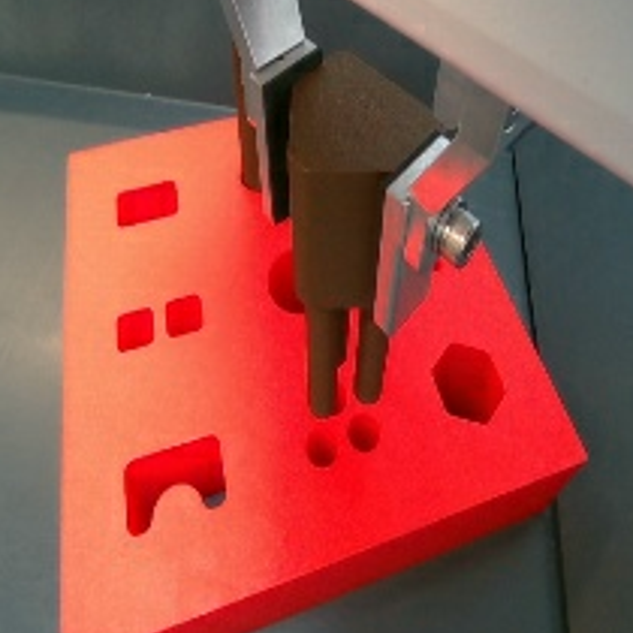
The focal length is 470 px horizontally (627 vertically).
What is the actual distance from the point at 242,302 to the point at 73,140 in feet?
0.762

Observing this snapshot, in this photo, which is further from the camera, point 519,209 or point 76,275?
point 519,209

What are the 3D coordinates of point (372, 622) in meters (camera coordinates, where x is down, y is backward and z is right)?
(0.111, -0.223, 0.027)

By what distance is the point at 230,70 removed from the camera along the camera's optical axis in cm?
39.5

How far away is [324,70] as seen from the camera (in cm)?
15.0

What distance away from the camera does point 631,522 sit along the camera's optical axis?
216 mm

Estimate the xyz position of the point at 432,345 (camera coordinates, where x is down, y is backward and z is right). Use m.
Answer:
(0.011, -0.239, 0.059)

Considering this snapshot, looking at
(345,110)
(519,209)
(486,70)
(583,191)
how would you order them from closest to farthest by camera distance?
(486,70)
(345,110)
(583,191)
(519,209)

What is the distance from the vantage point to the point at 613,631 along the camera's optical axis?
8.03 inches

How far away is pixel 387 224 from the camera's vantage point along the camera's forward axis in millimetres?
120

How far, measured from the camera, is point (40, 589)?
22.6cm

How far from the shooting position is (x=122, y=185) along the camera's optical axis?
0.942ft

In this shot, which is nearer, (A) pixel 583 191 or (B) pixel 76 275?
(B) pixel 76 275

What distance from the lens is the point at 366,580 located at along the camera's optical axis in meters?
0.223

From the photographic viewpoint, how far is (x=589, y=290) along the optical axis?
11.11 inches

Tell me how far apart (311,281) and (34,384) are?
218 millimetres

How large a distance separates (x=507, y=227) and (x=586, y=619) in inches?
8.20

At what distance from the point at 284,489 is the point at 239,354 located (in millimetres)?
58

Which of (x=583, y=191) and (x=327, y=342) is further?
(x=583, y=191)

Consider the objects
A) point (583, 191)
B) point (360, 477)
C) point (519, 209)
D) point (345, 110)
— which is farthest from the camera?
point (519, 209)

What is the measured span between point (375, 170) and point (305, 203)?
2.0 cm

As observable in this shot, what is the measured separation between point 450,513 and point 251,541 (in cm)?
8.5

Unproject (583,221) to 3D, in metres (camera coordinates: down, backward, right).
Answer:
(-0.047, -0.306, 0.174)
